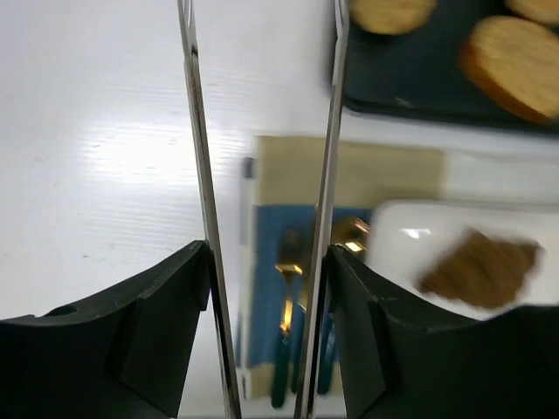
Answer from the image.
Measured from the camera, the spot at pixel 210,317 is 12.9 in away.
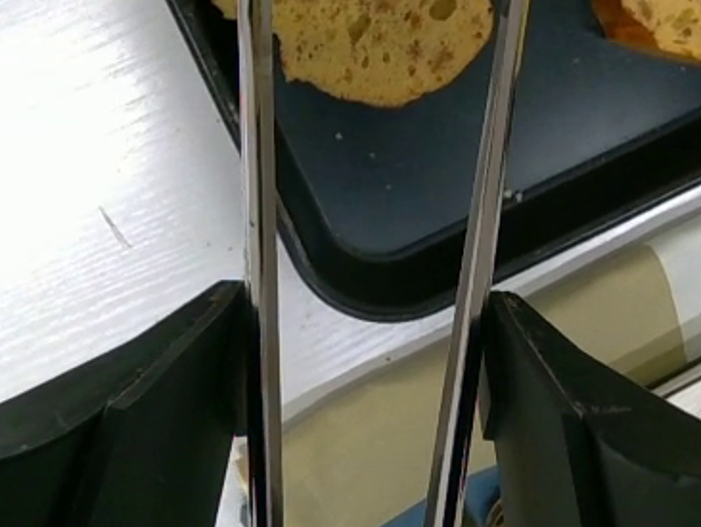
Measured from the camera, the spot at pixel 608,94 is 10.7 in away.
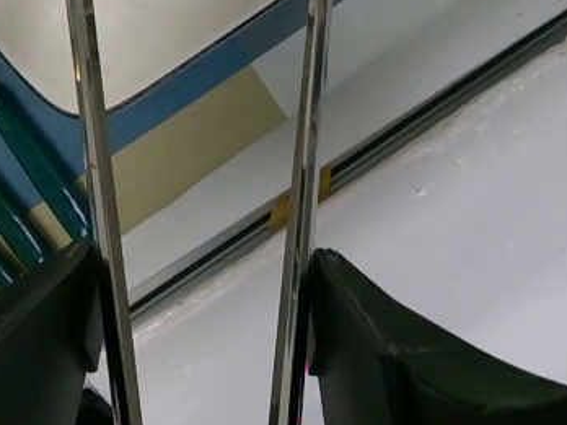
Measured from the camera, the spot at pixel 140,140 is 10.9 in away.
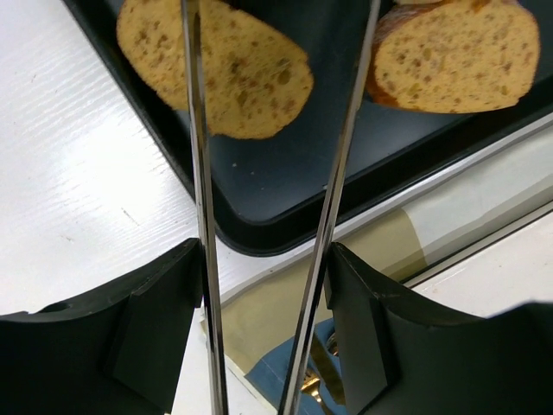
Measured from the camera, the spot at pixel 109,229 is 9.3 in away.
